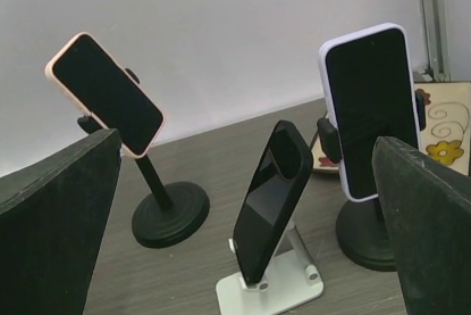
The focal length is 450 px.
Left or right: which direction should I push the black phone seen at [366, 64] to close its gap with the photo's centre line?
Answer: left
Swinging the camera right or left would put the black phone closer to the centre of view. Which is it?
Answer: right
